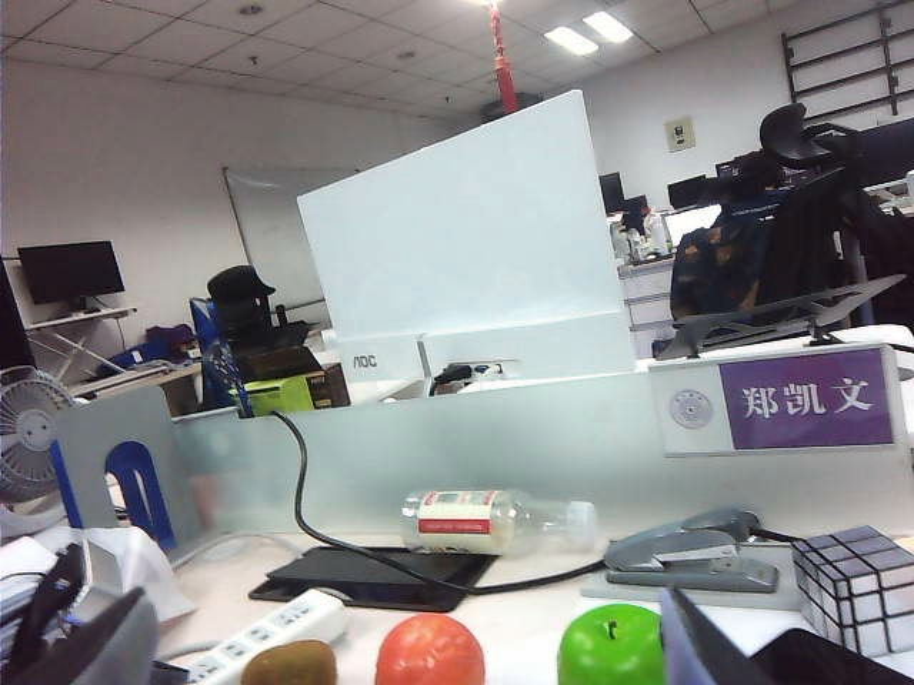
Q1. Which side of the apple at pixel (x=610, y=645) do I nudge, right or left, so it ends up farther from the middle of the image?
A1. Left.

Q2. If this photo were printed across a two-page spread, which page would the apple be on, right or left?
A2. Right.

